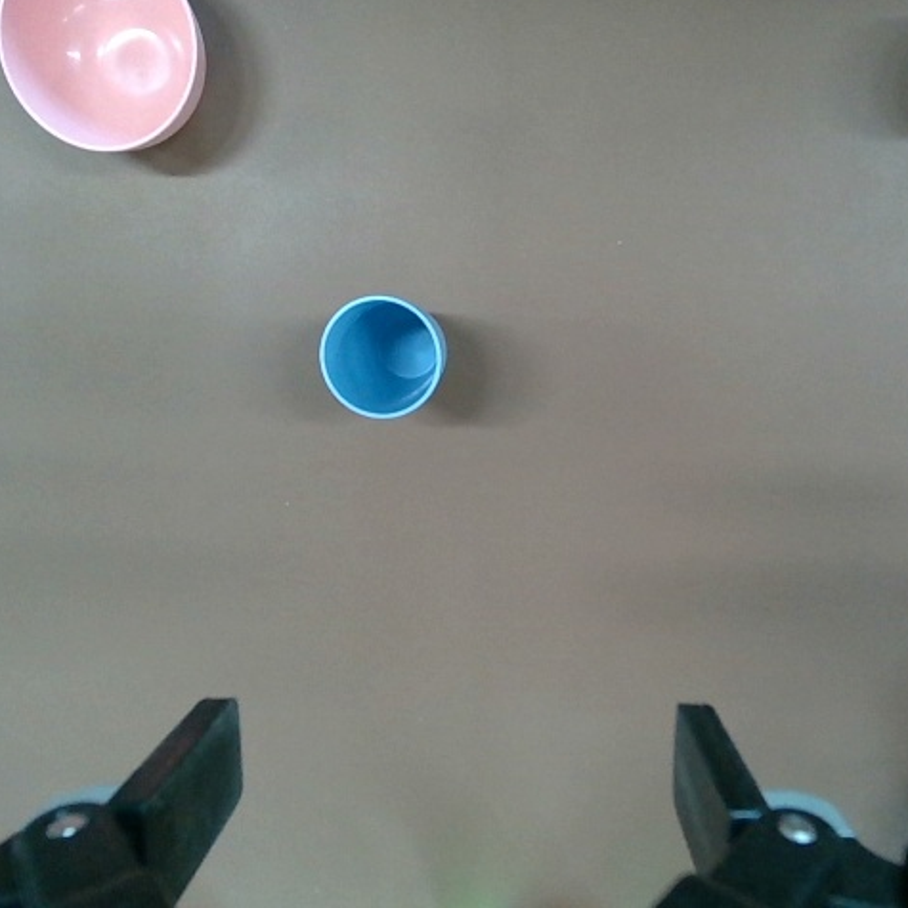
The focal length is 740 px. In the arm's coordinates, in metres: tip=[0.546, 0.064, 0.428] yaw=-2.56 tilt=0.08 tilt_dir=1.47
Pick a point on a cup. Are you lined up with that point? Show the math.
Cup: pixel (383, 348)
Where the gripper would land: (520, 432)
Offset right in the picture ≈ -0.106 m
Offset up in the picture ≈ 0.068 m
Picture right, in the arm's axes = (cos(yaw), sin(yaw)) = (cos(-2.56), sin(-2.56)) = (-0.836, -0.549)
Picture up, in the arm's axes = (-sin(yaw), cos(yaw)) = (0.549, -0.836)
Move = offset right * picture right + offset up * picture up = -0.106 * (-0.836, -0.549) + 0.068 * (0.549, -0.836) = (0.126, 0.001) m
New position = tip + move = (0.546, 0.064) + (0.126, 0.001) = (0.672, 0.065) m
Length of the move = sqrt(0.126^2 + 0.001^2) = 0.126 m
Lined up (within 0.02 m)? 0.126 >= 0.02, so no
